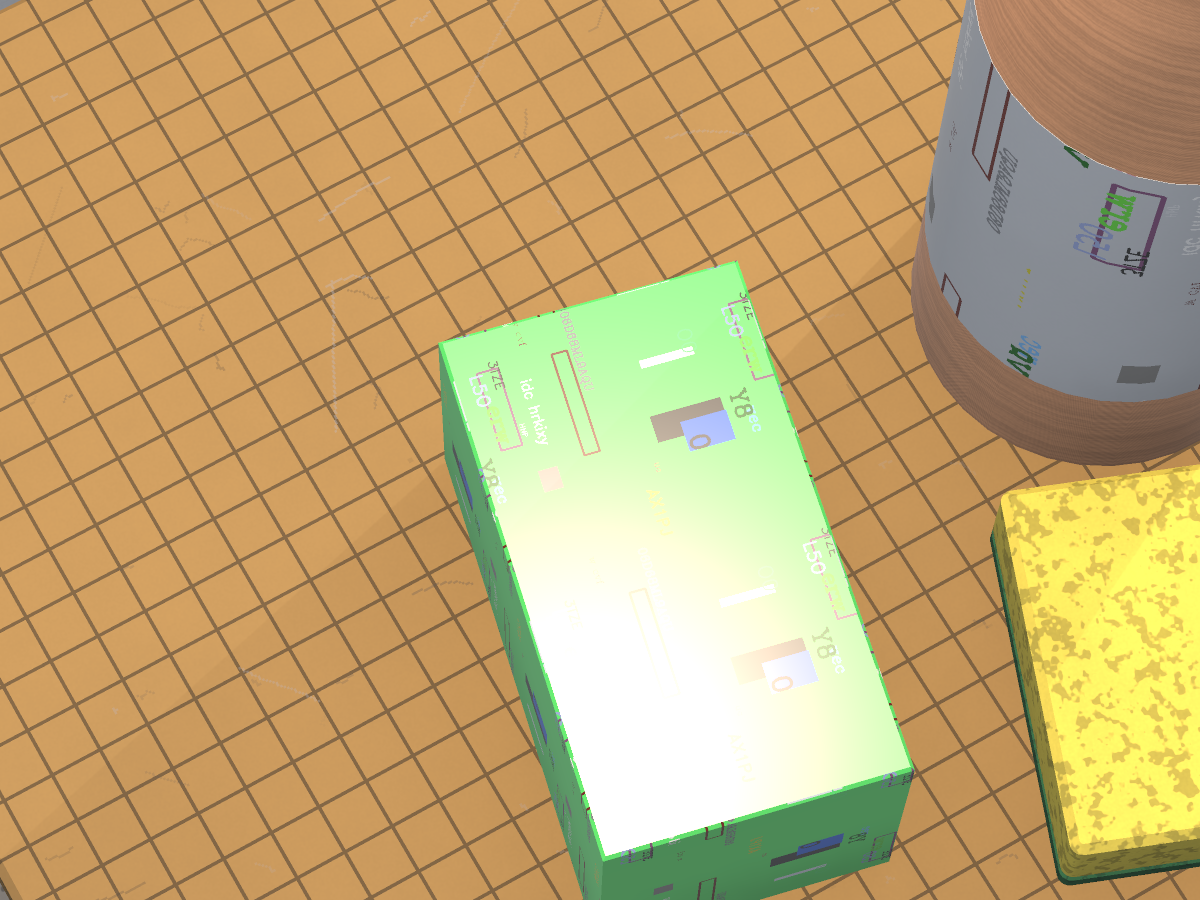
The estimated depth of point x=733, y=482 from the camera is 905 mm.
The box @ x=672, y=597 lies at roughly 896 mm from the camera.
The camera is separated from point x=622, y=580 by 897 mm.
